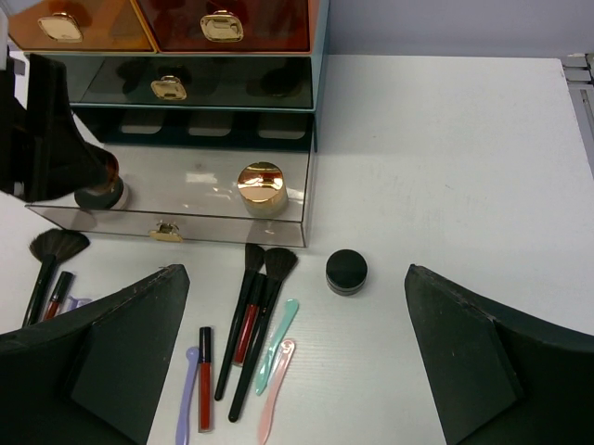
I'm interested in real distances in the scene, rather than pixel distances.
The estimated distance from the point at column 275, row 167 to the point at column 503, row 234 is 28.4 cm.
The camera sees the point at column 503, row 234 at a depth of 43.3 cm.
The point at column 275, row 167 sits 44.1 cm from the camera.
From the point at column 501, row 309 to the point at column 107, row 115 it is 57.4 cm.
